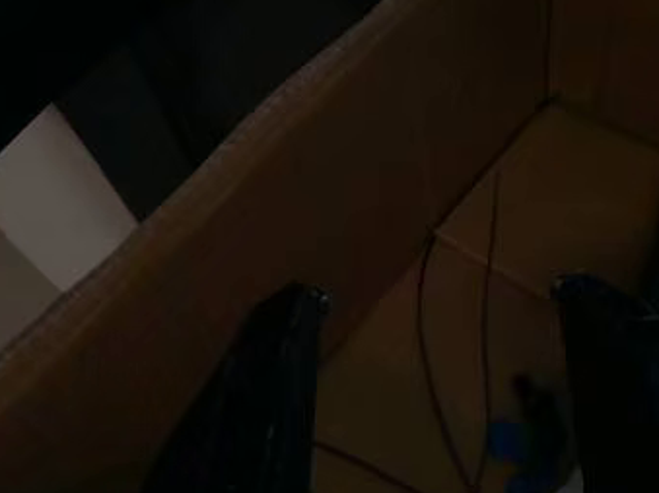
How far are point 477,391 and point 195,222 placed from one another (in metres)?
0.181

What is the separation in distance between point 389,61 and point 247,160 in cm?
7.9

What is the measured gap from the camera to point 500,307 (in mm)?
416

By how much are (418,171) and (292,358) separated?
313 millimetres

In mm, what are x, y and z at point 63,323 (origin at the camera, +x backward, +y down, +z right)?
(-269, 25, -87)

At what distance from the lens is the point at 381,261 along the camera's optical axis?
408mm

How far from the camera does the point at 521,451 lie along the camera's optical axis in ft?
1.224

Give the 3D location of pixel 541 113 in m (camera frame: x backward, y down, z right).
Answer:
(-0.477, -0.082, 0.130)

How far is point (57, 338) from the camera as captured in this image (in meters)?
0.267

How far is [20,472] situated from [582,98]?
1.161 ft

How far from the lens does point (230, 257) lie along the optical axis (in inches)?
12.14

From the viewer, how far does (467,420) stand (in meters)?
0.388

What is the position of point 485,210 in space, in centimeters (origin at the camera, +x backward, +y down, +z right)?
(-44.7, -2.1, 8.9)

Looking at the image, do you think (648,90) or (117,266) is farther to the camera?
(648,90)

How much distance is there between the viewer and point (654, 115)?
1.431 feet

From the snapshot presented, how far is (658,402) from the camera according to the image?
0.075 m

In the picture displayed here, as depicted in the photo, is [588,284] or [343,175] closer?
[588,284]

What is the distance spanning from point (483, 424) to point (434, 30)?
0.617ft

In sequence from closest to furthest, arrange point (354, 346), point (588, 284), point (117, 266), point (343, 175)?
point (588, 284) < point (117, 266) < point (343, 175) < point (354, 346)

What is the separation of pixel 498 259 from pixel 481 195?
0.141 feet

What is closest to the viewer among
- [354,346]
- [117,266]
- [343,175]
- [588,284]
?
[588,284]

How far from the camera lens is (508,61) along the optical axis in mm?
413
